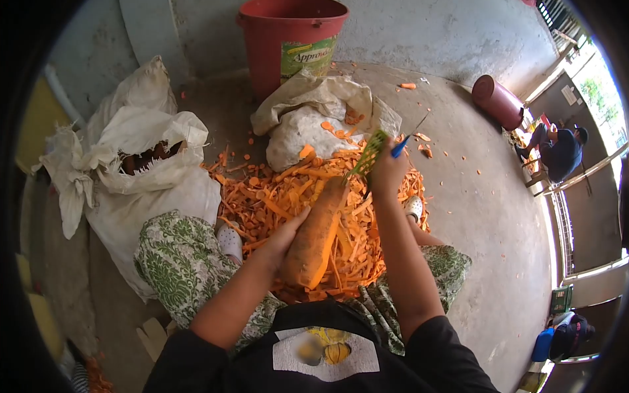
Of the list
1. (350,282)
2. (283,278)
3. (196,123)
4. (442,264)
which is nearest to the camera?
(283,278)

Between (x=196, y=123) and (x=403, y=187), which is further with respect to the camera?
(x=403, y=187)

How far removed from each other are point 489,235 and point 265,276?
1391 mm

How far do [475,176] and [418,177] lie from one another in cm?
60.5

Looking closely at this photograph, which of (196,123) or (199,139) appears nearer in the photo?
(199,139)

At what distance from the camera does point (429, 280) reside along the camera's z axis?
0.867 ft

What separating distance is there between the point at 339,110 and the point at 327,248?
2.365 feet

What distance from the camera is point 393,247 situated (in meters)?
0.299

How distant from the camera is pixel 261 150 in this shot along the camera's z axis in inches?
34.51

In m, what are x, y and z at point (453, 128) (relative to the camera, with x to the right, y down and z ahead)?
(1.027, -0.520, 1.199)

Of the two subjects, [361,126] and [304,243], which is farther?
[361,126]

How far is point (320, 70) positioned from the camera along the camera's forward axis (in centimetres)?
77.3

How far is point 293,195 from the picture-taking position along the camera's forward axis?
0.659 metres

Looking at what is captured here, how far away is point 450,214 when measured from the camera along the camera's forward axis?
0.932 m

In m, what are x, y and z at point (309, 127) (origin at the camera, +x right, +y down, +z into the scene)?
(-0.022, -0.267, 0.759)

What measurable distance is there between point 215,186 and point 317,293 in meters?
0.516

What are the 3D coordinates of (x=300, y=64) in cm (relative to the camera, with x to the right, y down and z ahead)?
(-6.1, -51.8, 68.1)

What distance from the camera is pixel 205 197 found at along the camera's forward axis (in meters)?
0.581

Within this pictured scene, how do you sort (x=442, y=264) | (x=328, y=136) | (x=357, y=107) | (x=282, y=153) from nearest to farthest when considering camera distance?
1. (x=442, y=264)
2. (x=282, y=153)
3. (x=328, y=136)
4. (x=357, y=107)

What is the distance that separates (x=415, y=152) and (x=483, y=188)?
62.5cm

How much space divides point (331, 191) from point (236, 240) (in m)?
0.481

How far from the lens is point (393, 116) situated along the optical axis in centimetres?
78.4

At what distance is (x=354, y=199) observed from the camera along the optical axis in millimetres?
612
